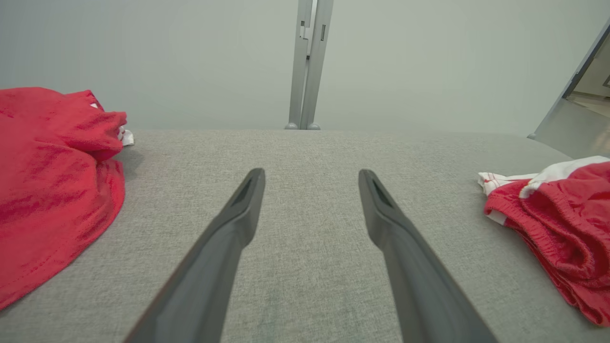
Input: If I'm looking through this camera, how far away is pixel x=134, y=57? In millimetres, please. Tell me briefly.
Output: Approximately 508 mm.
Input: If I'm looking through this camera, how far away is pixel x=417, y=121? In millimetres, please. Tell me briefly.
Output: Approximately 774 mm.
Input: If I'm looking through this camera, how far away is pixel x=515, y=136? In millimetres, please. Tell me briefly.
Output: Approximately 494 mm.
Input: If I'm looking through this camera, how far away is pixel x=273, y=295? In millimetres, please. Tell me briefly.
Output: Approximately 152 mm.
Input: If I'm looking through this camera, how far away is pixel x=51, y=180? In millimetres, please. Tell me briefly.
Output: Approximately 161 mm.
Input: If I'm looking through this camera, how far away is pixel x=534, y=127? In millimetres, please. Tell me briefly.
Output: Approximately 915 mm.
